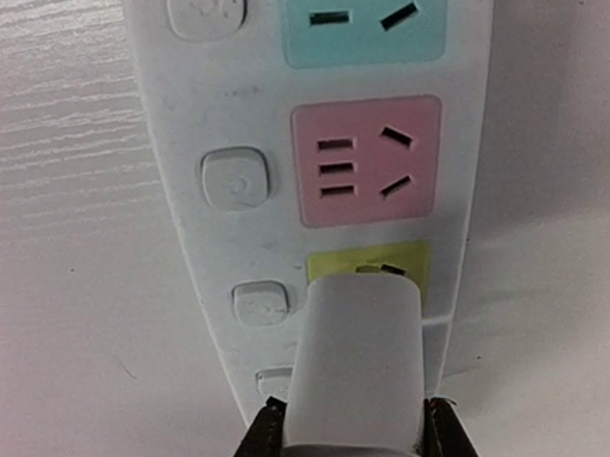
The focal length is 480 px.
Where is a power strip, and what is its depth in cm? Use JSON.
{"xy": [475, 55], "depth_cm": 10.1}
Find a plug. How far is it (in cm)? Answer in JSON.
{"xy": [353, 371], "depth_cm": 8.7}
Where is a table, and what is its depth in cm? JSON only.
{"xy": [13, 125], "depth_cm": 12.2}
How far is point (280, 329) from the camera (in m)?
0.139
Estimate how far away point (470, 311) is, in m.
0.195
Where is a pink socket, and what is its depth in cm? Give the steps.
Pixel: (364, 161)
Endpoints: (296, 167), (437, 155)
Size in pixels = sqrt((437 - 296)^2 + (167 - 155)^2) = 142 px
Actual size: about 3.3 cm
Distance from the camera = focal length * actual size / size in pixels = 480 * 3.3 / 142 = 11.2 cm
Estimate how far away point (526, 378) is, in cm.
23.7
